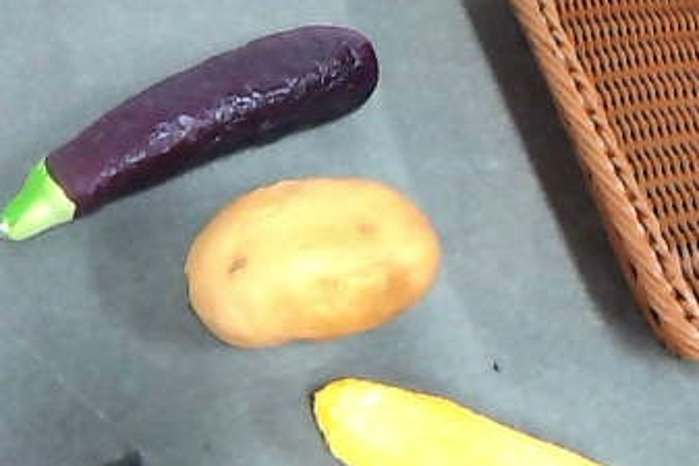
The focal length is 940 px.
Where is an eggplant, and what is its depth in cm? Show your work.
Location: (196, 112)
Endpoints: (20, 186), (374, 48)
Span in pixels = sqrt((374 - 20)**2 + (186 - 48)**2) = 380 px
Physical span ~ 15.8 cm
Depth = focal length * physical span / span in pixels = 940 * 15.8 / 380 = 39.1 cm
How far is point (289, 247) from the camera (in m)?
0.335
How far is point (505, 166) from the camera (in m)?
0.447
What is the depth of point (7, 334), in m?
0.351
